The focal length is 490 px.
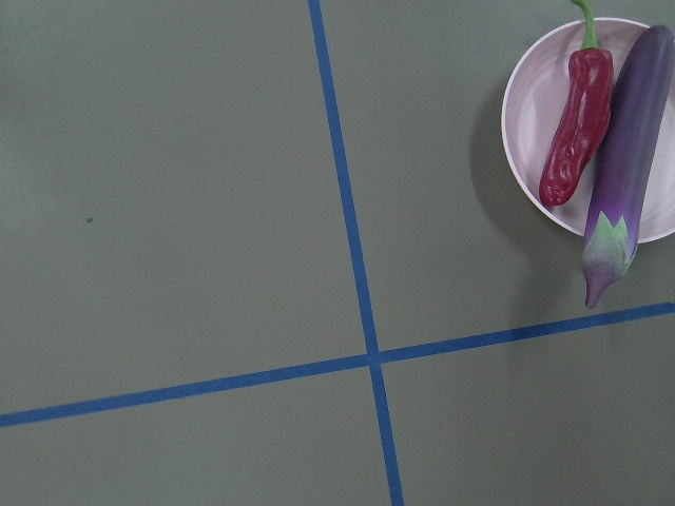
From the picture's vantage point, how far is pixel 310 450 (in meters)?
0.400

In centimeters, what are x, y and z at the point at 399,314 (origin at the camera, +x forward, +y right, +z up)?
(41.4, 5.2, -5.0)

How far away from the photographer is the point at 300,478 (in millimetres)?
398

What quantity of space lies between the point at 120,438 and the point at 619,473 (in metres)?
0.413

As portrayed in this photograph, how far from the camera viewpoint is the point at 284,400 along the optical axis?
1.325 feet

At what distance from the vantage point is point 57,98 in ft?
1.390

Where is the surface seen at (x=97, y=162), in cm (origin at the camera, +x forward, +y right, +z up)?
(41.9, -20.6, 7.9)

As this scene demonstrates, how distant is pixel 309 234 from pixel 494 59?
9.00 inches

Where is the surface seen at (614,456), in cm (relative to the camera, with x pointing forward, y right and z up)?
(40.8, 23.2, -16.9)

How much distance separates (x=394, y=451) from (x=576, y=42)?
0.381m

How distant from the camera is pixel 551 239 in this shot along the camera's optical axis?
42.4 cm

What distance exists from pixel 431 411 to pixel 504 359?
7.5 cm

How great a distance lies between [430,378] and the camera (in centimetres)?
40.9

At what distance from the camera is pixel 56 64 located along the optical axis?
42.7 cm

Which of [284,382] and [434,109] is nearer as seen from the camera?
[284,382]

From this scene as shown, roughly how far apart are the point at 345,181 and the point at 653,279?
11.05 inches

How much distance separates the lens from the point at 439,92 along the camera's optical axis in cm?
43.4

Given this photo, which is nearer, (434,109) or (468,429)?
(468,429)

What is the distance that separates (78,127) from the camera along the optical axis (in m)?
0.422

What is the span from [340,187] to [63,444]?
0.310 metres
